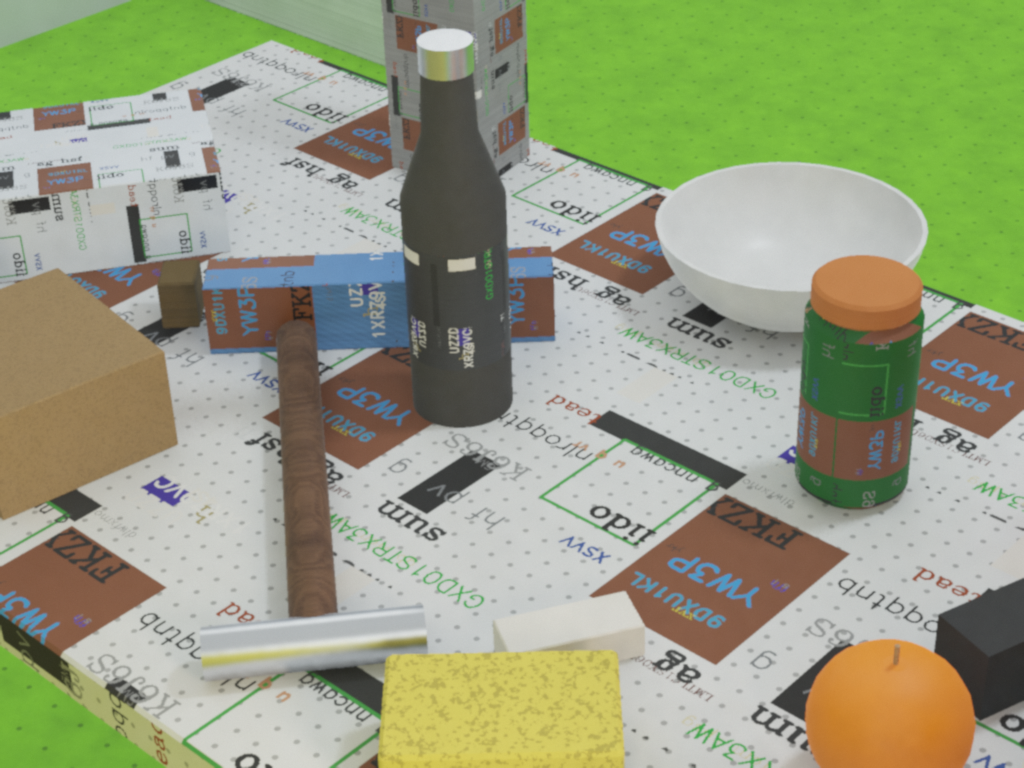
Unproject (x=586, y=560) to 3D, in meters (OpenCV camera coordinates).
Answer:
(0.040, 0.094, 1.028)

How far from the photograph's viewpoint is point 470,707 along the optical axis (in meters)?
0.877

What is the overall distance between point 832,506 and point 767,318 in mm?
155

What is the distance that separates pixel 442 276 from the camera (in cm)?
108.1

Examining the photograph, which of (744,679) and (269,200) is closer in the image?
(744,679)

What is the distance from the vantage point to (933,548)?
3.374 ft

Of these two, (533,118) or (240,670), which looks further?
(533,118)

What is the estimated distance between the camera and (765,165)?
4.216ft

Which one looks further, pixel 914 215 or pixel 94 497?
pixel 914 215

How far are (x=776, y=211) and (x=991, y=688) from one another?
1.519 feet

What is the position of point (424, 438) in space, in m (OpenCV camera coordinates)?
(-0.051, 0.032, 1.128)

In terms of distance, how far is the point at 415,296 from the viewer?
1.100 meters

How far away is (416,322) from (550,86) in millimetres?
2496

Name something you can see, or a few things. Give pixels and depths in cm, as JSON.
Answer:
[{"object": "box", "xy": [349, 299], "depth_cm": 119.2}, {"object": "hammer", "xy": [307, 555], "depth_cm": 99.7}]

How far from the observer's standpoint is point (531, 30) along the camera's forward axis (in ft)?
12.371

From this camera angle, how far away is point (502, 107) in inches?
54.28

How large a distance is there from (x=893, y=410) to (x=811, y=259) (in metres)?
0.276

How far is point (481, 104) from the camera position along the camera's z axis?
4.440ft
